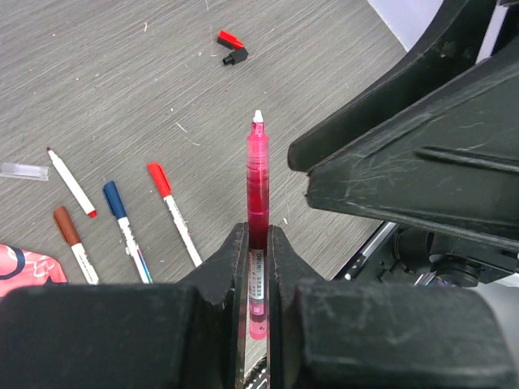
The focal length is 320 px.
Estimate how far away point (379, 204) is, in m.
0.102
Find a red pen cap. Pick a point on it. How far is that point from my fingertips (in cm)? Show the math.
Where the fingertips would meet: at (255, 232), depth ≈ 14.9 cm
Red pen cap: at (157, 173), depth ≈ 35.6 cm
Ahead = object depth − fingertip depth = 35.6 − 14.9 = 20.7 cm
Right of the fingertips ≈ -11.2 cm
Down from the fingertips ≈ -4.2 cm
Distance = √(ahead² + right² + down²) = √(20.7² + (-11.2)² + (-4.2)²) = 23.9 cm
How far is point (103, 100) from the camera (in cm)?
36.2
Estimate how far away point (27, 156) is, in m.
0.329
